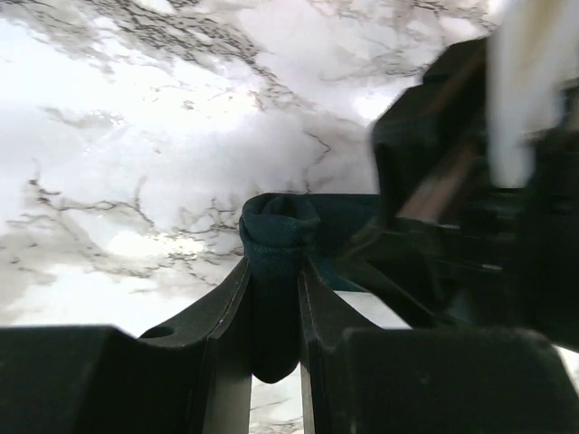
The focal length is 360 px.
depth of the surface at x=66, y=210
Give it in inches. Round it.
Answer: 7
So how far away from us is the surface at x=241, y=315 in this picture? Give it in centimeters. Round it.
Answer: 9
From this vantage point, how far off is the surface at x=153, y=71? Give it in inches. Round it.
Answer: 7
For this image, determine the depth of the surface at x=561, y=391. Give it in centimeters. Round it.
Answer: 3
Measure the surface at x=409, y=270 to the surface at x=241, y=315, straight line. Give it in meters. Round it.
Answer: 0.07
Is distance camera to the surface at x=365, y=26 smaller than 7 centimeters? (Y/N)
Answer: N
